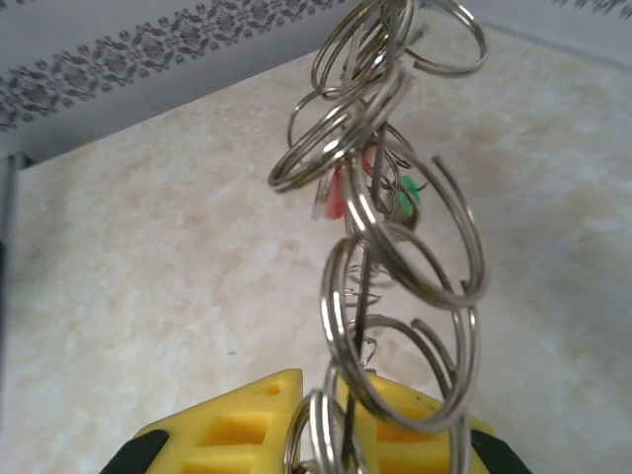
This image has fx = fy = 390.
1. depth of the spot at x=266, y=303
0.320 m
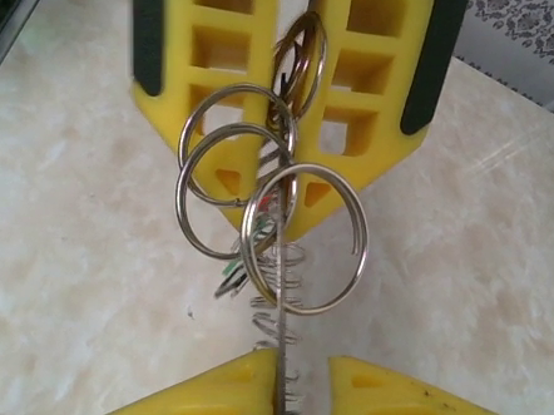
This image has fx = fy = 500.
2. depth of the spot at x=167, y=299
0.344 m
